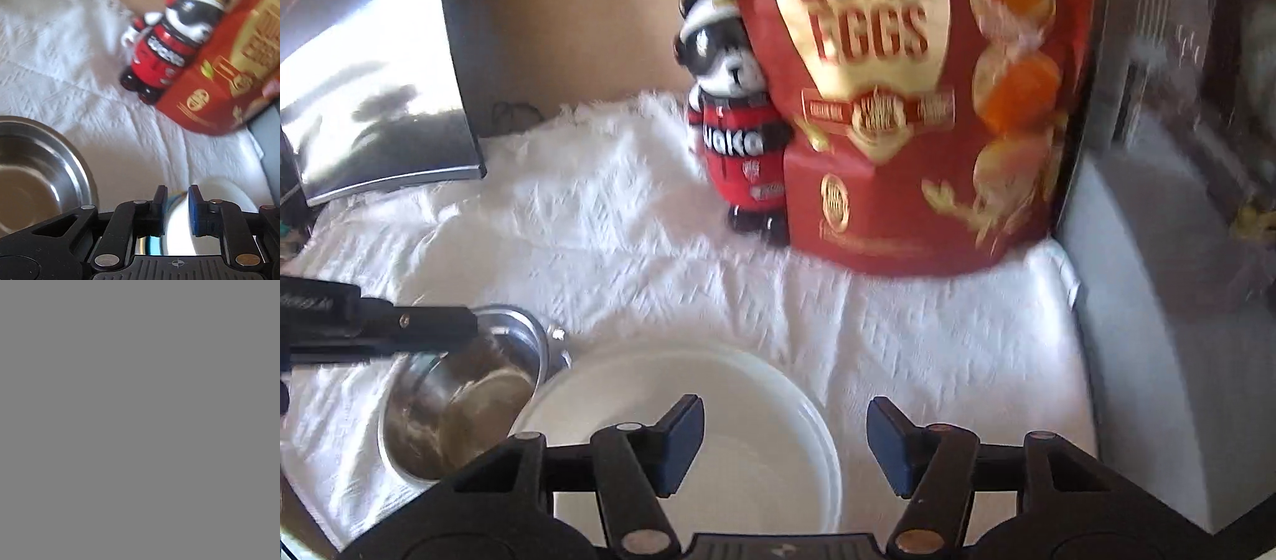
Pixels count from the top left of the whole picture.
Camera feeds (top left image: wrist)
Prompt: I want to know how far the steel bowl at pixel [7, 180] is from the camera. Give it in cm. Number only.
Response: 24.6

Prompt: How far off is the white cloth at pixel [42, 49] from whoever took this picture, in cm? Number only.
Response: 36.3

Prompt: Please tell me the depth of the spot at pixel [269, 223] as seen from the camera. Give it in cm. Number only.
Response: 7.6

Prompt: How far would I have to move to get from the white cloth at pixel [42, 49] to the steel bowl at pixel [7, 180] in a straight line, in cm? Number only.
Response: 23.0

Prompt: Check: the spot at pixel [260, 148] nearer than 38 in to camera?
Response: yep

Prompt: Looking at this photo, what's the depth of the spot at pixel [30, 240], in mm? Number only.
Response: 68

